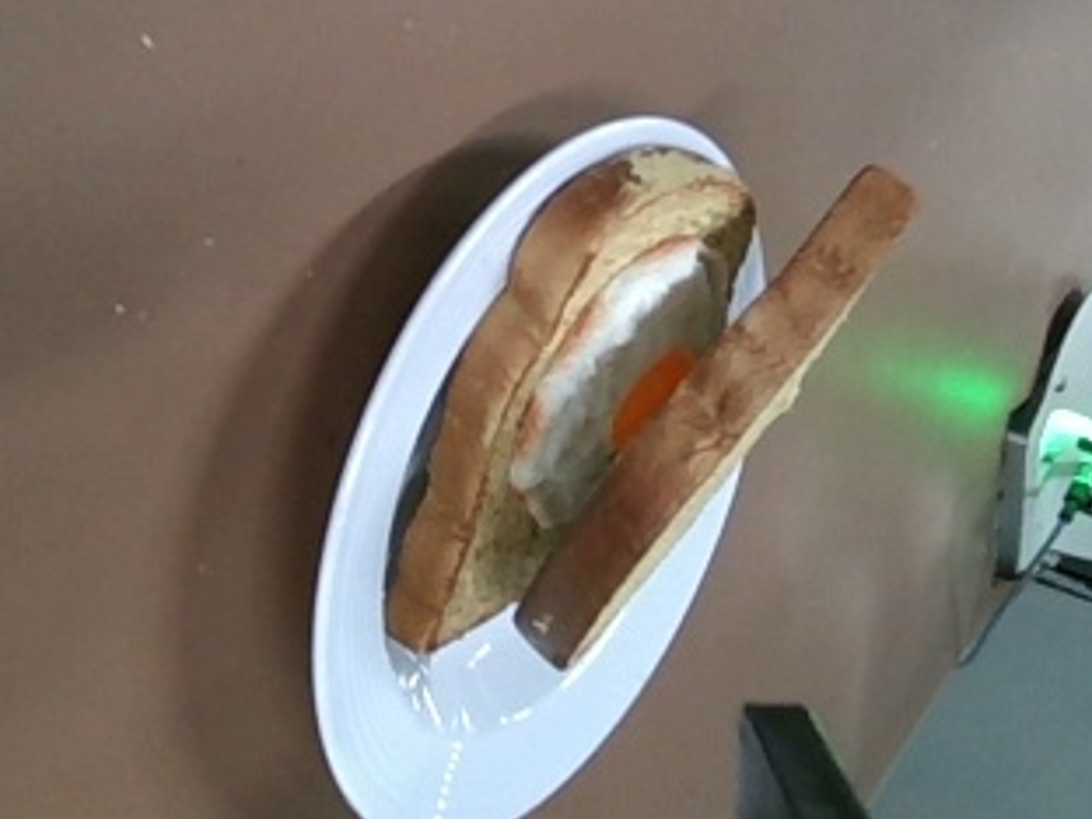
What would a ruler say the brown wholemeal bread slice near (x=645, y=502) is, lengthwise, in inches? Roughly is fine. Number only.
6
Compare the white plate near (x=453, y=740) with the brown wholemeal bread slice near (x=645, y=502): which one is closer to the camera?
brown wholemeal bread slice
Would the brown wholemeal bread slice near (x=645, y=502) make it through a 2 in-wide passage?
yes
